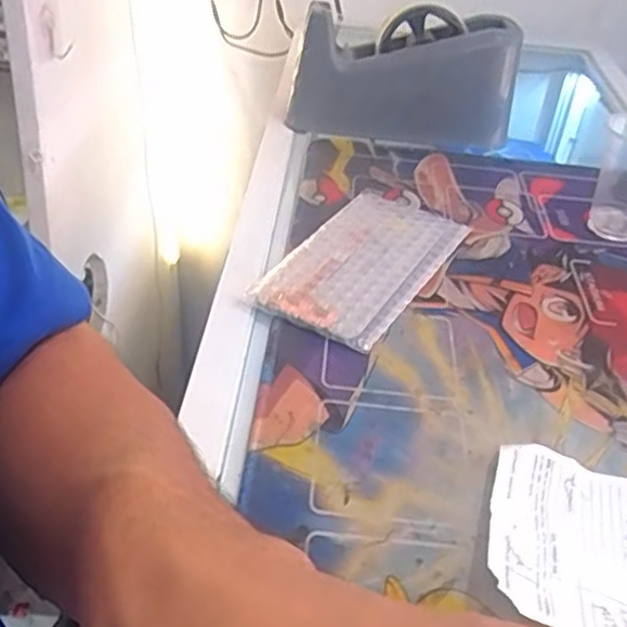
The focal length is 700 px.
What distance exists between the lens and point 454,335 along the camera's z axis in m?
0.43

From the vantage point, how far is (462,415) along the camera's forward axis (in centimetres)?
37.1

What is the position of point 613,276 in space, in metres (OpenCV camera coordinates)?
(0.208, -0.025, 0.483)

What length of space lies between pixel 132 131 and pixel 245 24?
234mm

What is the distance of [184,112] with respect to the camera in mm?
995

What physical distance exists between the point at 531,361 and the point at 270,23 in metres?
0.69

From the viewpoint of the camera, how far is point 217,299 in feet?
1.45

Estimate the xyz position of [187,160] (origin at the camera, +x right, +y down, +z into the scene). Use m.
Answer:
(-0.185, -0.225, 1.048)

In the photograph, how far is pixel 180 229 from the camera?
3.667 ft

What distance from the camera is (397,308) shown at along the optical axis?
42.8 cm

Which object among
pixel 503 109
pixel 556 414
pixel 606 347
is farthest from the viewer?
pixel 503 109

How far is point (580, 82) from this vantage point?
88.0 cm

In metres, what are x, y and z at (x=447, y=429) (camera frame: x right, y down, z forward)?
(0.070, 0.061, 0.363)

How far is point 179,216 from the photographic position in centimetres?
110.2

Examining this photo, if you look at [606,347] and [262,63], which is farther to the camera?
[262,63]

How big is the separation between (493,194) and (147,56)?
59.5 cm

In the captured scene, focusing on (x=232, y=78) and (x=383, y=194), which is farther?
(x=232, y=78)

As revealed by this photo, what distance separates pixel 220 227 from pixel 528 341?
2.551ft

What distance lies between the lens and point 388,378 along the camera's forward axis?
0.39m

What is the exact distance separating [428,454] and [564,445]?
0.07m

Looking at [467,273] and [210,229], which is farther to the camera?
[210,229]

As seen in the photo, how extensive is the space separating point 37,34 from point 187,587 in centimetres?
57.2

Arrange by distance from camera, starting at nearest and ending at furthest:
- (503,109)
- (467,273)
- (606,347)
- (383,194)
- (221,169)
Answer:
(606,347)
(467,273)
(383,194)
(503,109)
(221,169)
